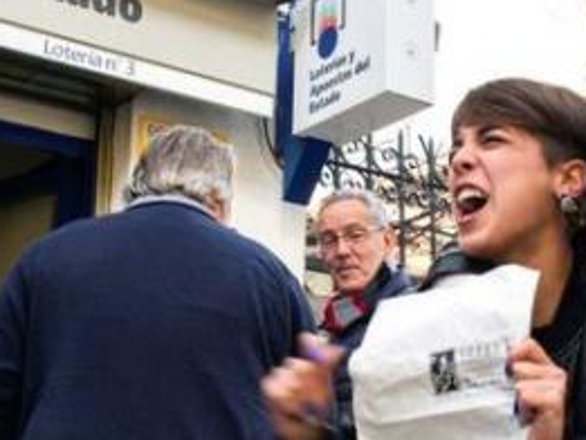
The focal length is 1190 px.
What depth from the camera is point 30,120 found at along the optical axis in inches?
214

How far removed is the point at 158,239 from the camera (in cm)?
287

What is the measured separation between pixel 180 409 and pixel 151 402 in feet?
0.22

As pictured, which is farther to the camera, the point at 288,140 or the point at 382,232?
the point at 288,140

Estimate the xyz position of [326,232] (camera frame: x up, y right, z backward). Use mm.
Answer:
(-48, 130, -4550)

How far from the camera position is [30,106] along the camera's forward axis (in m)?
5.44

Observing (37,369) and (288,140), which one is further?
(288,140)

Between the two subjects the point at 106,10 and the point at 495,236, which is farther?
the point at 106,10

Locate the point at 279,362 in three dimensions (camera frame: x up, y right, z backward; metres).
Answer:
(-0.36, -0.03, -2.96)

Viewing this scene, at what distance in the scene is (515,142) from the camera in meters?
2.10

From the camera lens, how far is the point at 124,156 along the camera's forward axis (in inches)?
216

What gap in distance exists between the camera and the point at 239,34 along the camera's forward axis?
5560 mm

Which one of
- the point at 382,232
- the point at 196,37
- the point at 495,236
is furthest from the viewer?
the point at 196,37

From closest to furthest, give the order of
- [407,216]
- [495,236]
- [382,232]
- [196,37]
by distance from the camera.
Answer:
1. [495,236]
2. [382,232]
3. [196,37]
4. [407,216]

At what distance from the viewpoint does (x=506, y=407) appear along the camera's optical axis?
4.79 ft

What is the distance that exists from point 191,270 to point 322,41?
3.01 m

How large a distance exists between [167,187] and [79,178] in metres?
2.73

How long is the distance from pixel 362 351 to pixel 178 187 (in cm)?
159

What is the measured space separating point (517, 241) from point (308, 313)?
3.72 feet

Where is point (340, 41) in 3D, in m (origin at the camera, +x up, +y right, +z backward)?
(0.83, 0.22, -5.56)

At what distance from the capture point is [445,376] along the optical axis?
147cm

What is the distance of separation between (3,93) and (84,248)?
2.69 metres

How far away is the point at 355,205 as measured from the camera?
4534mm
